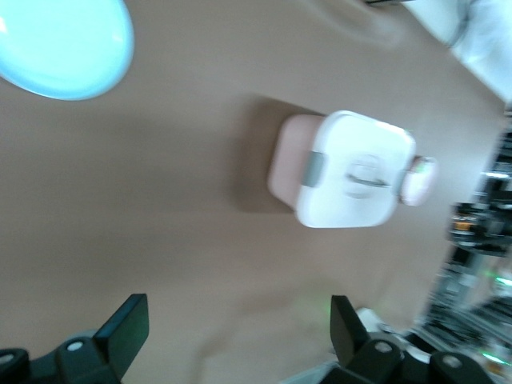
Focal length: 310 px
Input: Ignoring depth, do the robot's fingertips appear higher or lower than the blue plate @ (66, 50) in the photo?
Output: In the photo, the robot's fingertips appear lower than the blue plate @ (66, 50).
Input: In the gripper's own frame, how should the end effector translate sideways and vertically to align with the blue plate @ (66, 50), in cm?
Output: It's 25.4 cm left and 23.9 cm up.
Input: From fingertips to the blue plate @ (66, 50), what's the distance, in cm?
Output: About 44.7 cm from the blue plate @ (66, 50).
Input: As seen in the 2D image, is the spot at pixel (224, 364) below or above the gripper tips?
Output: In the 2D image, the spot at pixel (224, 364) is below the gripper tips.
